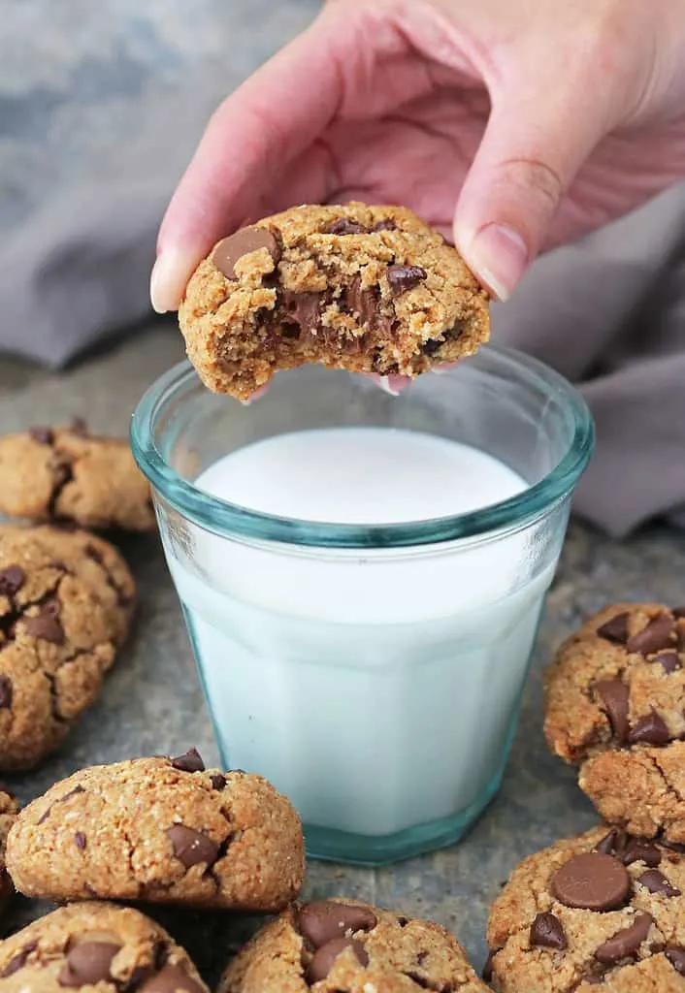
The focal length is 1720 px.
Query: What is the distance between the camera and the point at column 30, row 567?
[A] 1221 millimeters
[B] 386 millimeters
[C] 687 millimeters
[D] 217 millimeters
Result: [B]
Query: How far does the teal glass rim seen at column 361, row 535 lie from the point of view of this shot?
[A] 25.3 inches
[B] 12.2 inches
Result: [B]
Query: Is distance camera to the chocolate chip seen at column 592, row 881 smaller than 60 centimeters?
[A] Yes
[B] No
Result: [A]
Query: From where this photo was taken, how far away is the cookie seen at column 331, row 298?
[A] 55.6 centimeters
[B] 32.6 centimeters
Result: [B]
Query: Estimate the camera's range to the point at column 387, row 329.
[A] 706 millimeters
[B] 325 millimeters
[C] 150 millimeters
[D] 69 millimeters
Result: [B]
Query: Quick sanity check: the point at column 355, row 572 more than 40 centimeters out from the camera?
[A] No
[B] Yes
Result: [A]
